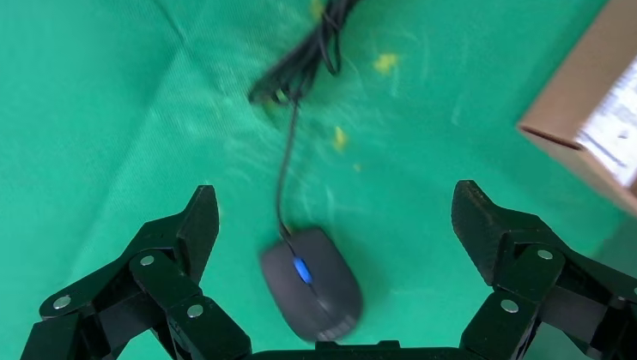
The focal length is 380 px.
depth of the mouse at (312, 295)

Around 27.4 centimeters.

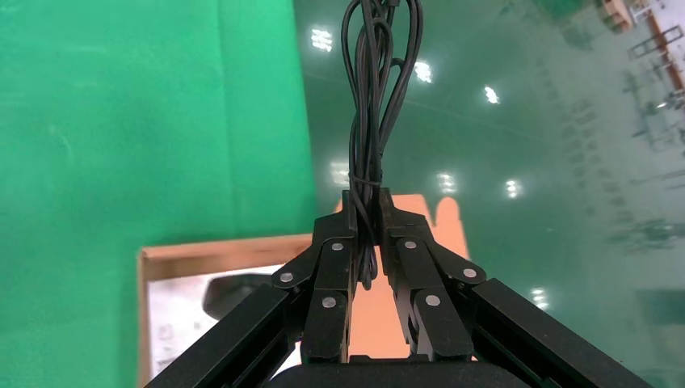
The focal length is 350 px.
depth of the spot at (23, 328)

Around 27.4 centimeters.

